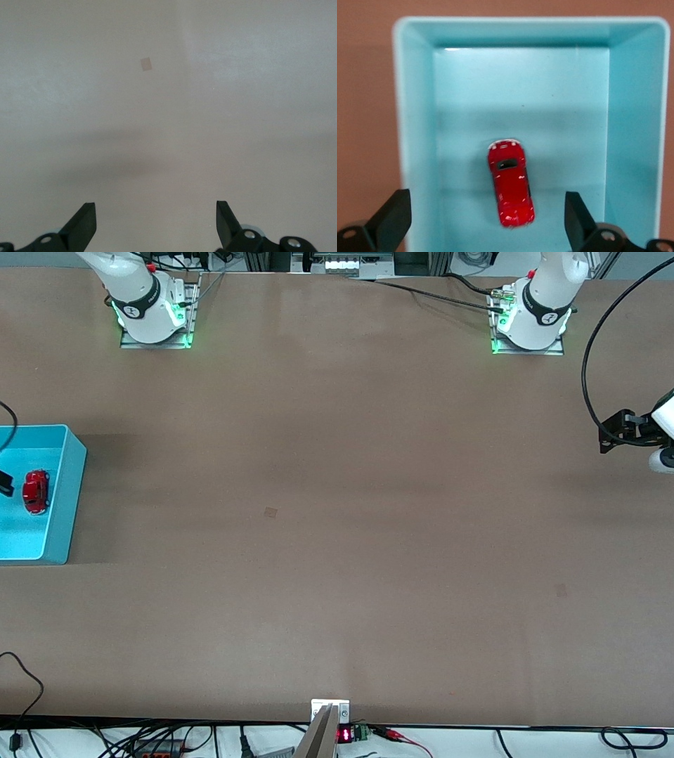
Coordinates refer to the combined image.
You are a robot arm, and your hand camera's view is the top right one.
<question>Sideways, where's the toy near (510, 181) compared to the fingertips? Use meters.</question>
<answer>0.015 meters right.</answer>
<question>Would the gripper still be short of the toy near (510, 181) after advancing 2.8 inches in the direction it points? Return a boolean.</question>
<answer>True</answer>
